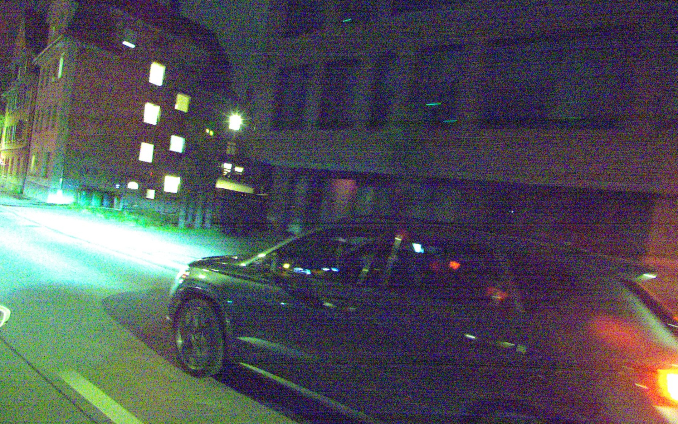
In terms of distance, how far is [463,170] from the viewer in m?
11.8

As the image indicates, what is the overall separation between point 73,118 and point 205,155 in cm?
1374

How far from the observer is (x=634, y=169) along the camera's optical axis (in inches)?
373

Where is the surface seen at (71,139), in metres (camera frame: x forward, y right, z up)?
(22.77, -17.09, 4.41)

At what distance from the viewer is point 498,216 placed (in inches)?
504

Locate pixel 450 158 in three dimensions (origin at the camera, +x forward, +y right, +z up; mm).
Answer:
(12050, 3821, 1754)

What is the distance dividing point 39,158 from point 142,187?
735cm

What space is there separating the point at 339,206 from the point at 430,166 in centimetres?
735

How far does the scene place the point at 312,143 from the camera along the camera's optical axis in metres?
15.4

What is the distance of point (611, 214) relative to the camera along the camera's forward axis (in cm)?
1143

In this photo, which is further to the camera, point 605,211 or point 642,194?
point 605,211

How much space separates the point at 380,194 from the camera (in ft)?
52.1

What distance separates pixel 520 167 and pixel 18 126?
43.7 meters

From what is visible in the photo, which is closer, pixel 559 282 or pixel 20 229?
pixel 559 282

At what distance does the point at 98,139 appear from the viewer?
78.3ft

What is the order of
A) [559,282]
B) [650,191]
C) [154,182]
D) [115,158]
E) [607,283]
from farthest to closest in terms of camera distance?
[154,182]
[115,158]
[650,191]
[559,282]
[607,283]

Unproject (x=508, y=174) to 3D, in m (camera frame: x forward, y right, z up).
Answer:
(11.01, 5.31, 1.13)

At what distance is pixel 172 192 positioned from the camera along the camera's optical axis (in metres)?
28.1

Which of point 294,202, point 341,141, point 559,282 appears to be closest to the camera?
point 559,282

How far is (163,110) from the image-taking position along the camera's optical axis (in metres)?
26.7

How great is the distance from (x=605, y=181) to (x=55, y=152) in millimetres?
28248

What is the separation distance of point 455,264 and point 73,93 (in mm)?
27488

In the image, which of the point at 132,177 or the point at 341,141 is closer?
the point at 341,141
